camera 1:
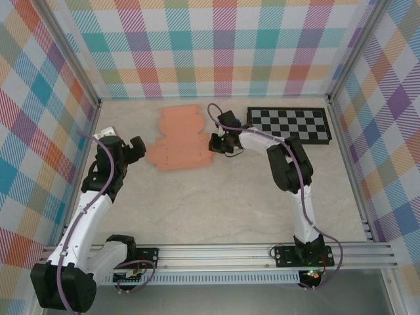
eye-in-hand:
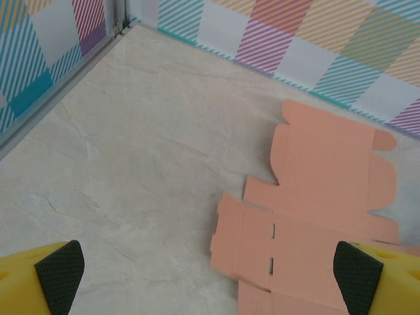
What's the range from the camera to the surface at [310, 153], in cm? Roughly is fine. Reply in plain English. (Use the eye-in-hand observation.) Roughly 43 cm.
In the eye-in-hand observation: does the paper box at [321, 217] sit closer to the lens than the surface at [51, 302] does no
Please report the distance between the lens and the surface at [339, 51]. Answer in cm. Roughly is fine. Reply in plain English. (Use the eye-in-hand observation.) About 46 cm from the camera.
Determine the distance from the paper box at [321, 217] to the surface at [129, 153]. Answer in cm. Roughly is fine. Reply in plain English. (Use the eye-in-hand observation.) 28 cm
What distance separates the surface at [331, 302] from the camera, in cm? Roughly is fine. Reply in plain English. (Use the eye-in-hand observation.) It's roughly 31 cm from the lens.
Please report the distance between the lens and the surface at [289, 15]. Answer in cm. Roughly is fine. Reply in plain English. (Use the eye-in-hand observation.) 44 cm or so.
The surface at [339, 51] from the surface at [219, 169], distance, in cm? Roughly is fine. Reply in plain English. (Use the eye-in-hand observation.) Close to 31 cm.
